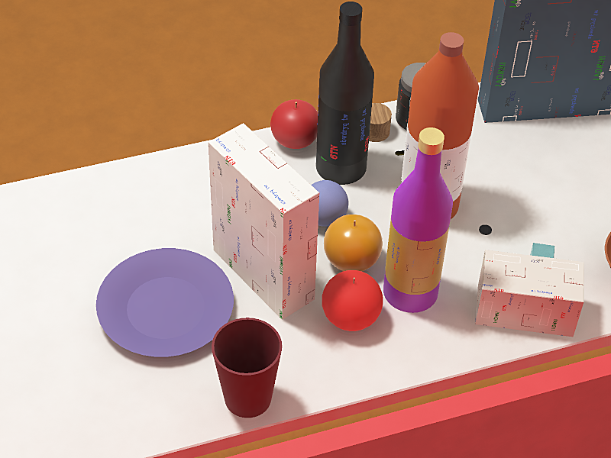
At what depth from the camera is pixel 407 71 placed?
75.45 inches

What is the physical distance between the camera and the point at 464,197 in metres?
1.88

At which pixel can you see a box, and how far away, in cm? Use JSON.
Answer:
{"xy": [263, 220], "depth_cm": 161.6}

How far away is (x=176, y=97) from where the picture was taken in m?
3.20

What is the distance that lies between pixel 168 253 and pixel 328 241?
0.733ft

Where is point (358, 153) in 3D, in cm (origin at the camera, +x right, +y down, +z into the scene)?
(7.7, -10.9, 185.1)

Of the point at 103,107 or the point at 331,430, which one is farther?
the point at 103,107

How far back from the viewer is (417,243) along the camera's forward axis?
1629 millimetres

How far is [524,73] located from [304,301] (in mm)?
499

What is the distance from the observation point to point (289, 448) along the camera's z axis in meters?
1.05

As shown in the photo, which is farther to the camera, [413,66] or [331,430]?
[413,66]

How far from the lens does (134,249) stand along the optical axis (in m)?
1.80

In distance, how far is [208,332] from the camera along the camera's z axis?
1.69 m

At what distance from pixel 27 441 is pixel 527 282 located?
672 millimetres

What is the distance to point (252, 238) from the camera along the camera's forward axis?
5.489 ft

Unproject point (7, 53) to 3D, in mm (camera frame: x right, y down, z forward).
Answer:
(-768, -453, 3293)

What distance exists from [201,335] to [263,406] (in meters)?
0.14

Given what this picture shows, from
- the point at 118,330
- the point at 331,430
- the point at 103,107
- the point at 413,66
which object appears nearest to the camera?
the point at 331,430
